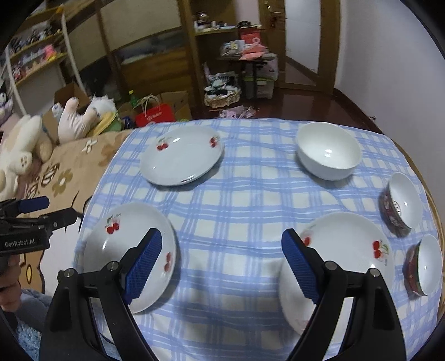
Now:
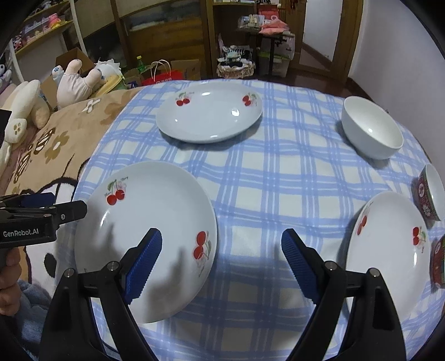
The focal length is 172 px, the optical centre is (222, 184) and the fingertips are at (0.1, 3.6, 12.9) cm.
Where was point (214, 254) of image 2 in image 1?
[173, 268]
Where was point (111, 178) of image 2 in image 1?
[109, 214]
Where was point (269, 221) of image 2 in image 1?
[217, 245]
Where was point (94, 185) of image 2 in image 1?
[96, 219]
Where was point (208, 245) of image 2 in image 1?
[171, 262]
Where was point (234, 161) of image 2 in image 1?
[196, 199]
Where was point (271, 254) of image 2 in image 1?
[217, 269]
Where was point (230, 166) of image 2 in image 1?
[193, 203]
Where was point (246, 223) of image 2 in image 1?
[200, 246]
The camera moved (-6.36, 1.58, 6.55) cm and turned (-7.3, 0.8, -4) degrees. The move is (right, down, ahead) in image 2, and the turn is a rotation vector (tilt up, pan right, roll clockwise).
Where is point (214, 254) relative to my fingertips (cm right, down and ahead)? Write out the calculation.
In image 1: (173, 268)
Lens distortion: too large to triangulate
Estimated depth ~ 13.6 cm
Right of the camera ~ -0.6 cm
Down from the camera ~ 6.0 cm
Offset = (right, down, depth) - fingertips = (-0.6, 6.0, 13.6) - (0.1, 3.6, 12.9) = (-0.7, 2.4, 0.7) cm
If I closed now, would that point be between the fingertips? no
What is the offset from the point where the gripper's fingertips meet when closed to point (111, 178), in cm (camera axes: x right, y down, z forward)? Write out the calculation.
In image 1: (109, 214)
Lens distortion: too large to triangulate
Estimated depth ~ 20.0 cm
Right of the camera ~ -15.2 cm
Down from the camera ~ -0.7 cm
Offset = (right, down, depth) - fingertips = (-15.2, -0.7, 20.0) - (0.1, 3.6, 12.9) = (-15.3, -4.3, 7.1) cm
If I closed now, would that point be between the fingertips? no
